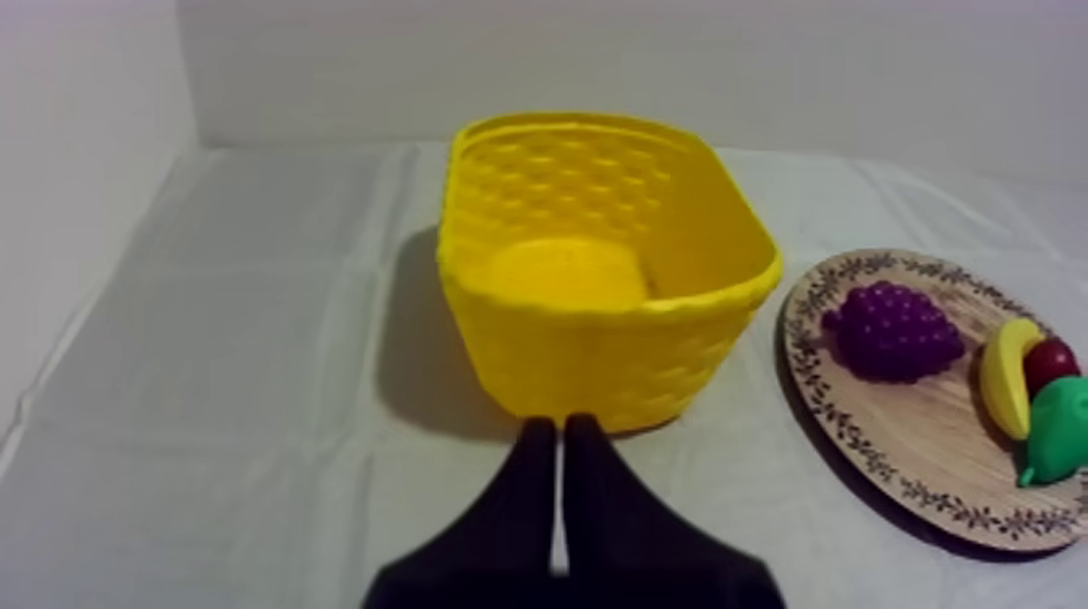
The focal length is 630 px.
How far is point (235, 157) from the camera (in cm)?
63.4
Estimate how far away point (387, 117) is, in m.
0.655
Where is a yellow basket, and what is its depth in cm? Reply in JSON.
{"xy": [609, 261], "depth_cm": 51.2}
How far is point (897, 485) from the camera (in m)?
0.337
